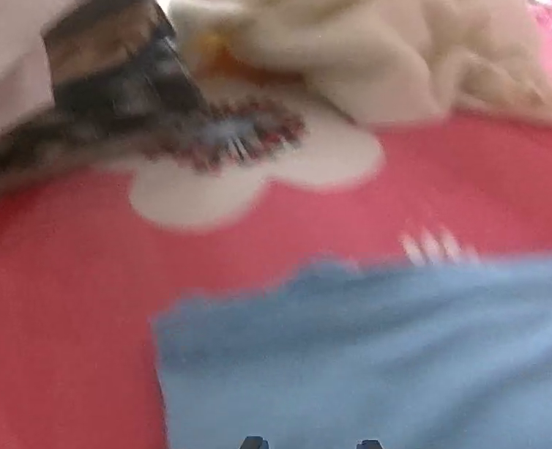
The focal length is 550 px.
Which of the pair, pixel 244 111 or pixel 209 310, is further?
pixel 244 111

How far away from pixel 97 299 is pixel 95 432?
0.08m

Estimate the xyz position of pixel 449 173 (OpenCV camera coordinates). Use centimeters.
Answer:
(12.5, -4.0, 38.5)

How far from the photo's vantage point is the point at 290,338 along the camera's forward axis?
0.24 metres

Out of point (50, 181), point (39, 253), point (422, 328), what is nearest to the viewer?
point (422, 328)

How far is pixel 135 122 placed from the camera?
0.39 metres

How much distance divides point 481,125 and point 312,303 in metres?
0.29

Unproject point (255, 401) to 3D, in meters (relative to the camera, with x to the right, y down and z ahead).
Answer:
(-0.009, 0.073, 0.217)

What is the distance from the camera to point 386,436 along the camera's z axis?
0.20m

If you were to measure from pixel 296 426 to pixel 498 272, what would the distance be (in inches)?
5.60

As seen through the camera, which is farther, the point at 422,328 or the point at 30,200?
the point at 30,200

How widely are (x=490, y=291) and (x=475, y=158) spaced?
0.17 metres

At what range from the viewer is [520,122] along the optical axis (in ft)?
1.54

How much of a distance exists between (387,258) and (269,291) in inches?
3.02

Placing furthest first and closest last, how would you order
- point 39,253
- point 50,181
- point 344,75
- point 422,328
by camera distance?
point 344,75 > point 50,181 > point 39,253 > point 422,328

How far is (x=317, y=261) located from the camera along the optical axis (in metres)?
0.30

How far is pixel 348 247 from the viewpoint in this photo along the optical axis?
12.27 inches

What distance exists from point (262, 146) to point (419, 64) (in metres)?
0.15

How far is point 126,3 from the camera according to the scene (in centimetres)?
33.3

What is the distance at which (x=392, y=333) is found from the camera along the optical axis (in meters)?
0.24

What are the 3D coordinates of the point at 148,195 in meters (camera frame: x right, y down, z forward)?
(-0.084, -0.020, 0.354)

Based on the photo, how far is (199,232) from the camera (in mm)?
322
